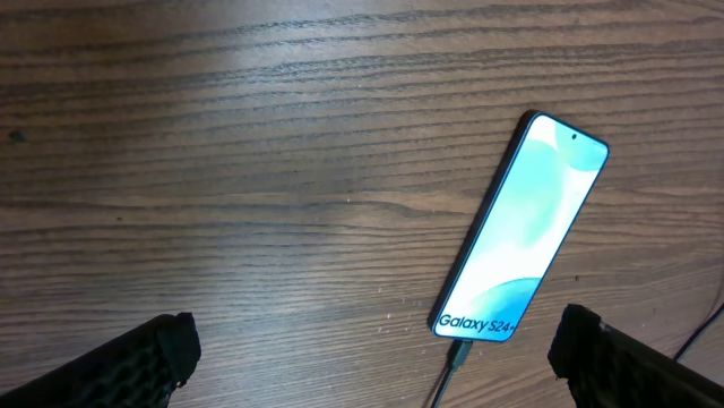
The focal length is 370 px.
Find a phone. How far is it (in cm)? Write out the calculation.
Location: (557, 156)
Edge pixels: (469, 339), (570, 126)
Apparent size = sqrt((570 - 469)**2 + (339 - 126)**2) = 236 px
Actual size ~ 15.6 cm
Distance = focal length * actual size / apparent size = 370 * 15.6 / 236 = 24.5 cm
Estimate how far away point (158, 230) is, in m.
0.17
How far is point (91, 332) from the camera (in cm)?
17.6
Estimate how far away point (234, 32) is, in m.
0.15
